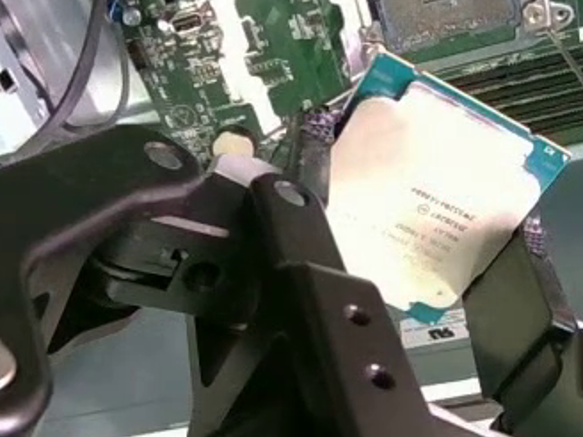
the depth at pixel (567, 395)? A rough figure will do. I'd say 11cm.
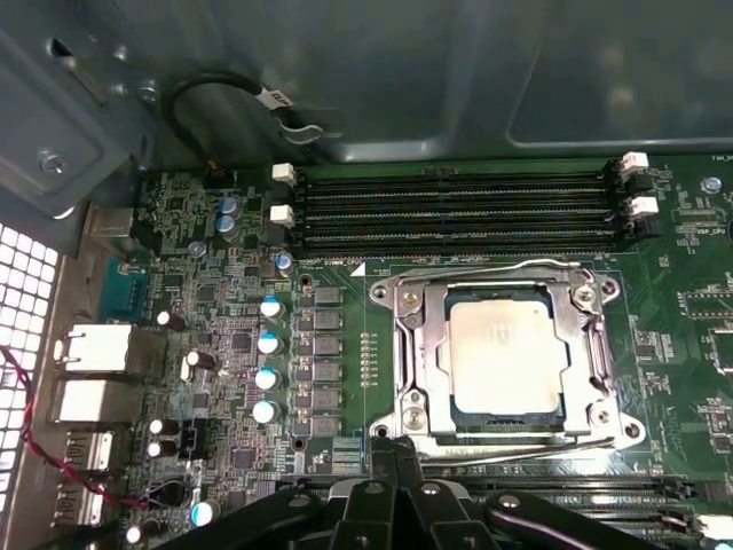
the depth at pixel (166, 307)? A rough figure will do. I'd say 20cm.
